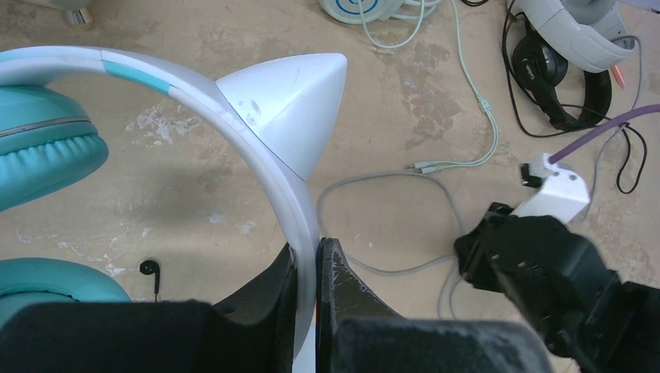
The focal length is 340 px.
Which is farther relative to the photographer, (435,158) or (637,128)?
(637,128)

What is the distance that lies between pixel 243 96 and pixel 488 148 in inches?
18.78

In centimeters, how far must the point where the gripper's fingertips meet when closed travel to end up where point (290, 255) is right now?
3.1

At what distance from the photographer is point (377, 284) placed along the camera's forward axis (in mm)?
434

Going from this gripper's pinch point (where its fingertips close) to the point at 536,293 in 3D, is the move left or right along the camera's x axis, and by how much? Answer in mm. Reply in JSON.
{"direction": "right", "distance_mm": 151}

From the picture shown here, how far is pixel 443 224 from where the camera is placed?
0.471 m

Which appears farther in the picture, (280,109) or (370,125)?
(370,125)

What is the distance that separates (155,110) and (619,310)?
1.521 feet

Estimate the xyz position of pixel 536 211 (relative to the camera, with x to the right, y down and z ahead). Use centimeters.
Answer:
(20.0, 2.2, 32.9)

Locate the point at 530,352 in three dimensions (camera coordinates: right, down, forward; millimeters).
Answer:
(19, 16, 32)

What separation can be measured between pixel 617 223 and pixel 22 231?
2.751ft

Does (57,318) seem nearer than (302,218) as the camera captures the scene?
Yes

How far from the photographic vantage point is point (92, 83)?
35.7cm

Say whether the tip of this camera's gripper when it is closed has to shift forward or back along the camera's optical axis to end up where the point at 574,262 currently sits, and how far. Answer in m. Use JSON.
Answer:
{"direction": "forward", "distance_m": 0.069}

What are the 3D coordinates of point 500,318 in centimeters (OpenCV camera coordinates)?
(24.3, 18.9, 48.7)

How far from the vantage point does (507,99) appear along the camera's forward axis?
526 millimetres

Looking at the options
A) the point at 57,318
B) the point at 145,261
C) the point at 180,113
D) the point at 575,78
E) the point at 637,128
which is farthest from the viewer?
the point at 637,128

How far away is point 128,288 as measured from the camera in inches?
13.79

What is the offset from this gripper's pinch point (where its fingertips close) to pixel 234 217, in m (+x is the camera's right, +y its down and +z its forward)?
(-0.109, 0.008, 0.240)

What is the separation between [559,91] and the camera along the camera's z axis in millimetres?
561

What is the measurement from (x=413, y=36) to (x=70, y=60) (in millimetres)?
427

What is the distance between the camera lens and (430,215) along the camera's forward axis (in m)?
0.466

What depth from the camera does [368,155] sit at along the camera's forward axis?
17.58 inches

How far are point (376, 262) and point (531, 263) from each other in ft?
0.741

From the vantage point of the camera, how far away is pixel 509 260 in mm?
245

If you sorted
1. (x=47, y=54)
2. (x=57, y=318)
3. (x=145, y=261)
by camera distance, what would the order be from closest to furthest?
(x=57, y=318) < (x=47, y=54) < (x=145, y=261)

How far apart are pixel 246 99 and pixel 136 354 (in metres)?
0.093
